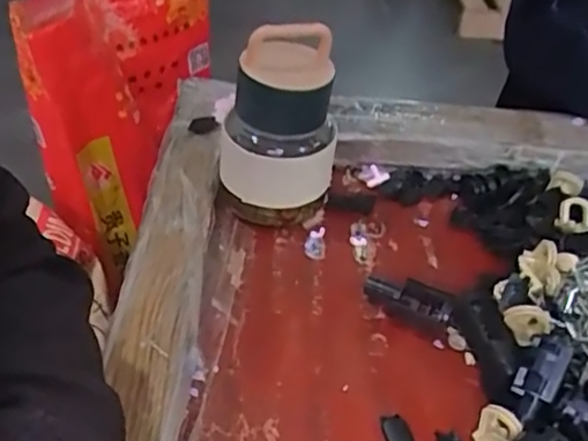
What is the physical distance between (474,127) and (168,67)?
2.133 ft

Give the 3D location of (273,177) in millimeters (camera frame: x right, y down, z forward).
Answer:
(-14, -28, 438)

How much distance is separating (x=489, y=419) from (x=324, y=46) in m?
0.242

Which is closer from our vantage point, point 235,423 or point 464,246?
point 235,423

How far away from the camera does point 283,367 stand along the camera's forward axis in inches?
15.00

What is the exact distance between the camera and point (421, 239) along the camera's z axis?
0.485 m

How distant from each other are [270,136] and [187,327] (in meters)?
0.135

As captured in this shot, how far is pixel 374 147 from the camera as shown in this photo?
52.9cm

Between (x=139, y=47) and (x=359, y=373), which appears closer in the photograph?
(x=359, y=373)

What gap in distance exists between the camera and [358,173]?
1.751ft

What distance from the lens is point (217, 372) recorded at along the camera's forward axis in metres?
0.373

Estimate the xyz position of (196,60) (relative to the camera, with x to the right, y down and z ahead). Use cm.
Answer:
(-16.0, -26.4, 111.0)

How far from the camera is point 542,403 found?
1.151ft

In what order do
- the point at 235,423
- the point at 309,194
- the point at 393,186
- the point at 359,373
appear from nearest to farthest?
the point at 235,423 → the point at 359,373 → the point at 309,194 → the point at 393,186

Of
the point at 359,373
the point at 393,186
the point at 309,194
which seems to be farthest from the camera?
the point at 393,186

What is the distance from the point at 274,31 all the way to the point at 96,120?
1.921 feet

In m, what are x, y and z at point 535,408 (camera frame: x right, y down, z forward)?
(0.123, 0.096, 0.352)

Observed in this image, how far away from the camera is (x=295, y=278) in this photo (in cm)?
43.9

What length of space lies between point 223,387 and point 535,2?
1.276 feet

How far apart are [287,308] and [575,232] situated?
211mm

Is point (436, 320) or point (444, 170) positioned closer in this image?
point (436, 320)

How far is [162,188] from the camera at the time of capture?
1.547 feet

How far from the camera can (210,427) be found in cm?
34.5
